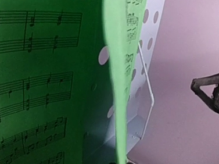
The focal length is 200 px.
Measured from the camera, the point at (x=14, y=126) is 12.5 cm away.
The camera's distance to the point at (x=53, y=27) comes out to 11.5 cm.
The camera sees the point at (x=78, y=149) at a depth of 19.8 cm.
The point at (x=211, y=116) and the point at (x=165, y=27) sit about 36.8 cm from each other.
